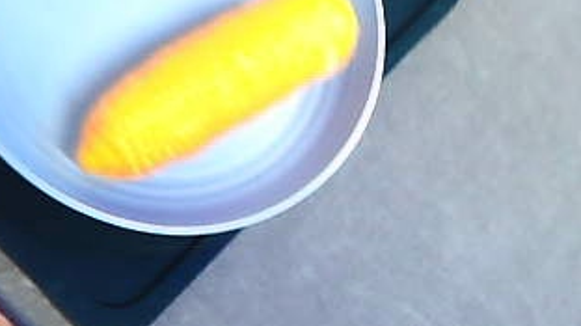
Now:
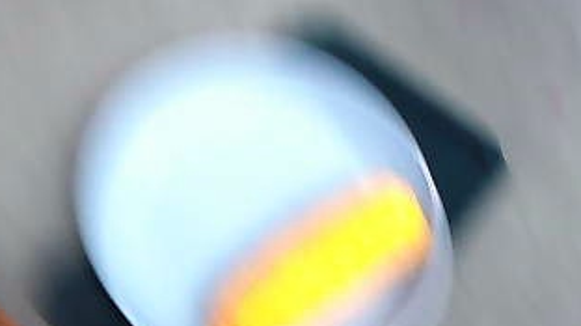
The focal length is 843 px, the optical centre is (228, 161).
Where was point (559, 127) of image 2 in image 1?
out of view
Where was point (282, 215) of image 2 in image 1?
[189, 14]
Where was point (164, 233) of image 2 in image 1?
[40, 17]
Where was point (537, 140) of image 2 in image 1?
out of view
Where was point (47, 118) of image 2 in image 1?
out of view
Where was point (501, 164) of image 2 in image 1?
out of view
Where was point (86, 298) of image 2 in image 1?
out of view
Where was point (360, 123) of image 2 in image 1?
out of view
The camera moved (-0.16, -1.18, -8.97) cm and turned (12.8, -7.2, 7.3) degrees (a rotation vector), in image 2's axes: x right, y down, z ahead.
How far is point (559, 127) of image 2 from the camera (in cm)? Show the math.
In image 1: out of view, so can't triangulate
Estimated depth ≈ 55.7 cm
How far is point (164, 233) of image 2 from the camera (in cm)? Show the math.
In image 1: (40, 17)
Lens distortion: small
Without the rotation = (40, 17) rotated by (-12.8, 7.2, -7.3) degrees = (146, 225)
Parallax in x = 146 − 164 = -18 px
Pixels from centre = 146 − 228 = -82 px
Depth = (focal length × move right − pixels from centre × move ahead) / parallax = (843 × (-0.16) − (-82) × (-8.97)) / (-18) = (-134.88 − 735.54) / (-18) = -870.42 / (-18) = 48.4 cm
